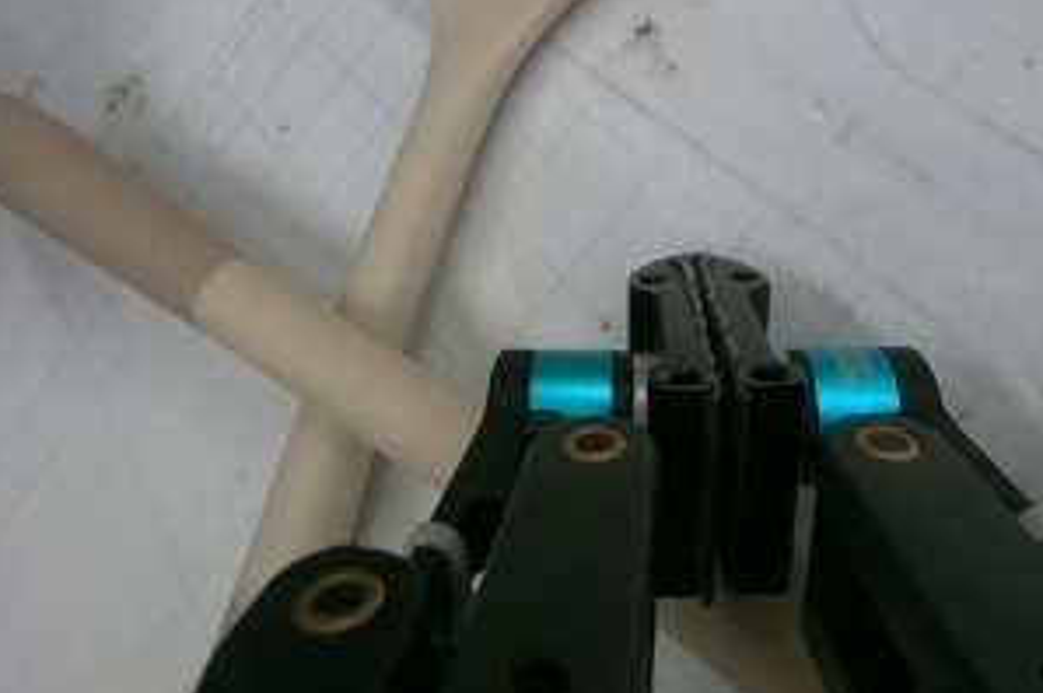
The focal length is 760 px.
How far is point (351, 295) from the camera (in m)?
0.127
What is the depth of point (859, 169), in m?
0.109
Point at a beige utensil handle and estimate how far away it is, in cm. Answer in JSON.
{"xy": [33, 162], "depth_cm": 14.9}
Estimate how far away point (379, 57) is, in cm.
16.2
